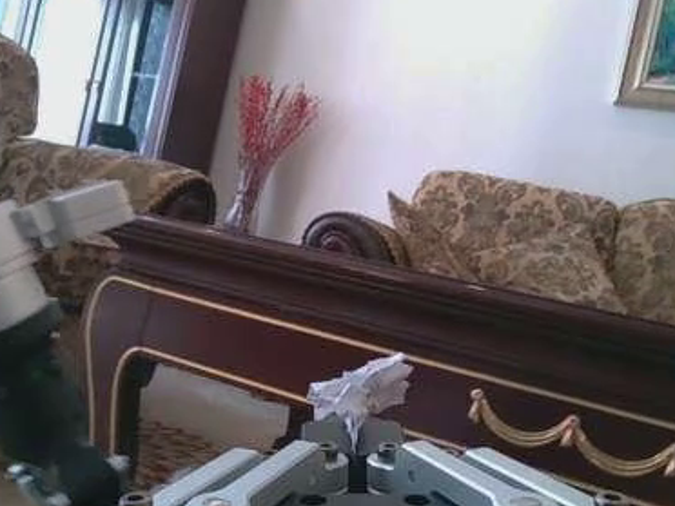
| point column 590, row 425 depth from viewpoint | 31.8 in |
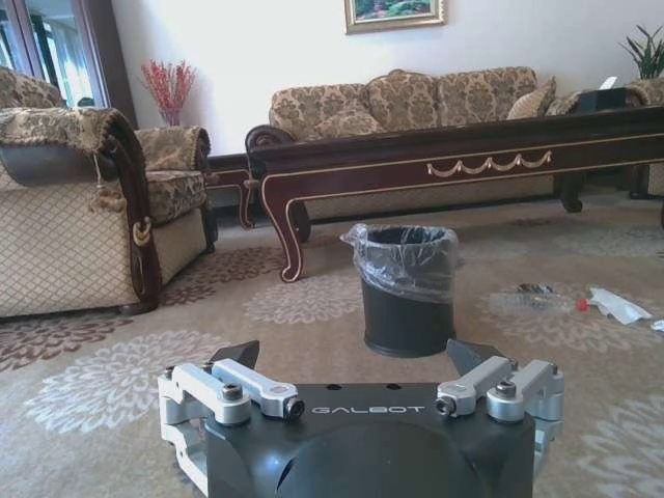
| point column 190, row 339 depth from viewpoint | 45.4 in |
